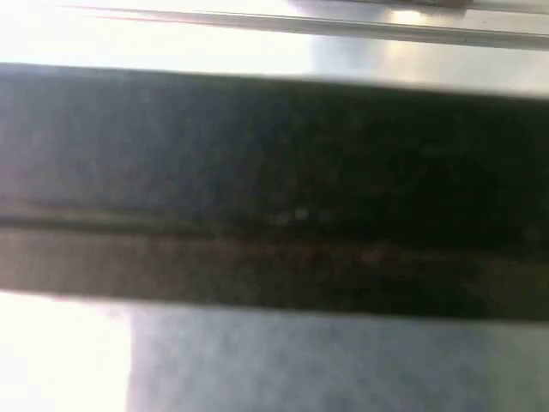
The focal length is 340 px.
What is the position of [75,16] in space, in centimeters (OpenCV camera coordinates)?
(-11.5, -11.2, 19.6)

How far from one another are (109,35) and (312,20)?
0.12 metres

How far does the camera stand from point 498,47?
0.20 meters

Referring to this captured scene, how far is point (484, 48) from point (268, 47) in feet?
0.42

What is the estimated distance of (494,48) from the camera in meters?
0.20

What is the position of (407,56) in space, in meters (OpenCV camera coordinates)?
(0.080, -0.090, 0.199)

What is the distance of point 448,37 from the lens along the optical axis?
20.1 cm

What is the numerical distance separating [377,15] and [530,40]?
94 millimetres

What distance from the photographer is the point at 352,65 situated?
197 millimetres

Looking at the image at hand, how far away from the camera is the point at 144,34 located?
0.645 ft

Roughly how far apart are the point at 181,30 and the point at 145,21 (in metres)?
0.02

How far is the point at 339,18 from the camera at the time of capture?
0.20m

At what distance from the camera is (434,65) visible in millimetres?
199

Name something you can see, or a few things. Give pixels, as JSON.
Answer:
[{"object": "blurred dark band", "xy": [274, 189]}]

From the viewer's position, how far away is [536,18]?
0.20 m
